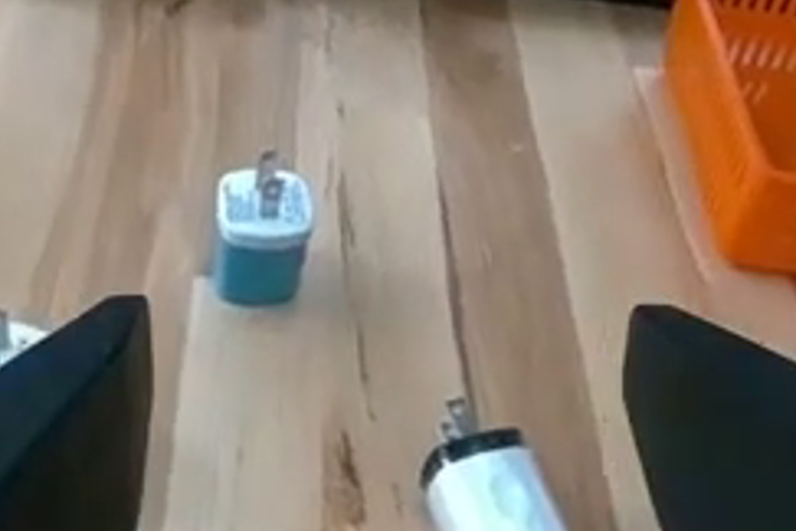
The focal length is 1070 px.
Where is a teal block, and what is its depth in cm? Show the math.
Position in the image: (263, 234)
Opposite edges: (258, 306), (267, 156)
Size in the image = √((267 − 258)² + (306 − 156)²) = 150 px
True size ≈ 5.1 cm
Distance from the camera = focal length × true size ÷ size in the image = 1070 × 5.1 ÷ 150 = 36.4 cm
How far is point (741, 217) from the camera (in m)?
0.375
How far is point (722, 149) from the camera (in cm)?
39.0
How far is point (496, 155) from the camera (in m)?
0.430
